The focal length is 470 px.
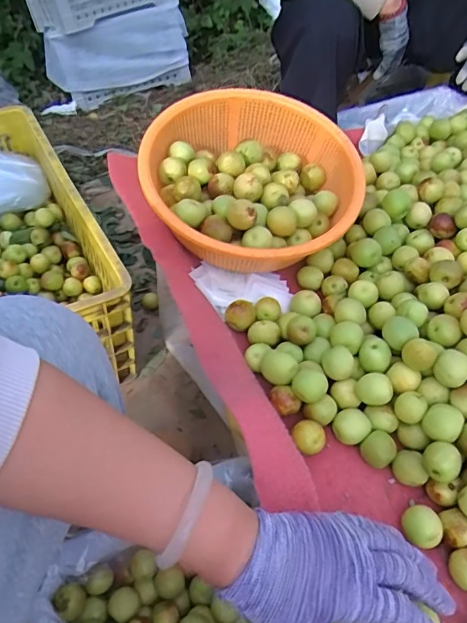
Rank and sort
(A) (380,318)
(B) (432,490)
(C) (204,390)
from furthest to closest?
(C) (204,390), (A) (380,318), (B) (432,490)

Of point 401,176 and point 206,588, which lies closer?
point 206,588

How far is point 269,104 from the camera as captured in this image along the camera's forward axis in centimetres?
64.1

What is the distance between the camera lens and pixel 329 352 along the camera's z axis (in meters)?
0.481

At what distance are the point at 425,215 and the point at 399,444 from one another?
314 millimetres

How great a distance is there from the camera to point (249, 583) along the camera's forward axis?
30.8 cm

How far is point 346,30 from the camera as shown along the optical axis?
2.739 feet

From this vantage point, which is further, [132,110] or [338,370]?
[132,110]

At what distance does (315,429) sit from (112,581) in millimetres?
294

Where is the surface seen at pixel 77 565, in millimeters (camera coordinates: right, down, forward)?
(-164, 265, 492)

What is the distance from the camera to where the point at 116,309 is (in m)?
0.703

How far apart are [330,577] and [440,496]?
0.167 metres

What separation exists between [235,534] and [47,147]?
760 millimetres

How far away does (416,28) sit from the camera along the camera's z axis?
1150 millimetres

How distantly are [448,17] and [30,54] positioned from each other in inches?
54.53

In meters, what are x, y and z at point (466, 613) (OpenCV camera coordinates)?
(0.188, 0.244, 0.380)

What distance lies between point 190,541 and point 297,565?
75 mm

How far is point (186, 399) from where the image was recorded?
2.850 ft

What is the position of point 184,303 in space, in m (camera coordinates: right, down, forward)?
(-0.053, -0.009, 0.513)

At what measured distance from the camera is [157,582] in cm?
52.6

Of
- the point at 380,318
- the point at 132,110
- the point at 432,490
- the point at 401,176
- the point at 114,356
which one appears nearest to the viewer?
the point at 432,490

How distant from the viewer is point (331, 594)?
30.5 cm

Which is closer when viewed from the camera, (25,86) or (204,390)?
(204,390)
